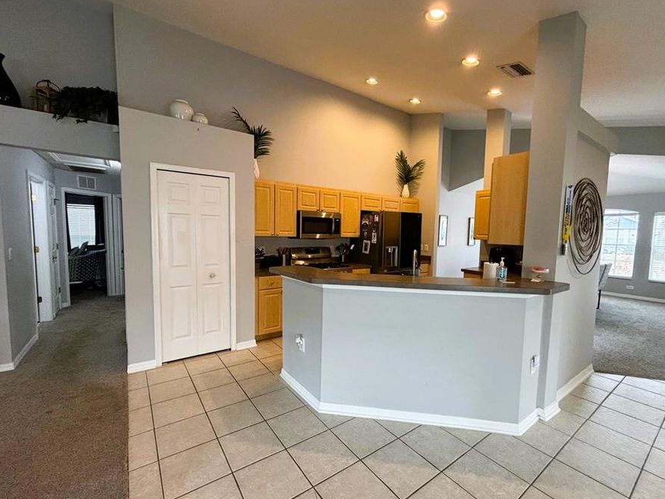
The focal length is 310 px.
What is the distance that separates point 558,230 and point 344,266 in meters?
2.79

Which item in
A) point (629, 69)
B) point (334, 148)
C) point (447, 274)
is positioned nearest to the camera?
point (629, 69)

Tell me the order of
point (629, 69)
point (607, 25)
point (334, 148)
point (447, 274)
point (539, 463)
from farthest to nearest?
point (447, 274)
point (334, 148)
point (629, 69)
point (607, 25)
point (539, 463)

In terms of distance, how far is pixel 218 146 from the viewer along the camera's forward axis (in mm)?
3558

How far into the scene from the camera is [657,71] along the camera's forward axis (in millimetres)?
3579

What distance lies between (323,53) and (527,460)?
14.4 feet

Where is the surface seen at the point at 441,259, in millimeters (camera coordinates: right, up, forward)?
(2306, -211, 6626)

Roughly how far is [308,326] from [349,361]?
457mm

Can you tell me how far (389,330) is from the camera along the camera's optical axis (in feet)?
7.92

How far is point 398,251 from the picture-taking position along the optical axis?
5274 mm

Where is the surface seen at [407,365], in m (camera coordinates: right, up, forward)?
(0.58, -0.90, 2.41)

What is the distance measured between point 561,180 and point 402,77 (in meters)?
2.63

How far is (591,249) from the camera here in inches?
124

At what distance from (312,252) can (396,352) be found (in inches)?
105

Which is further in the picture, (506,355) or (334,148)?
(334,148)

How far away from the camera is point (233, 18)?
324 cm

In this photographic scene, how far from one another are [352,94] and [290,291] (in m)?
3.76

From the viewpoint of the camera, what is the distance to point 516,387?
227 cm

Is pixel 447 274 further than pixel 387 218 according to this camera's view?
Yes

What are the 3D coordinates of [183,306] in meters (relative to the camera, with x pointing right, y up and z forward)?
(-1.64, -0.63, 3.45)

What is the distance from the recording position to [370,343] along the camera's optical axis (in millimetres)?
2452

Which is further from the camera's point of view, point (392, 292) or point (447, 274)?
point (447, 274)

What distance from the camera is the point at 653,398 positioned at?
2.90 metres
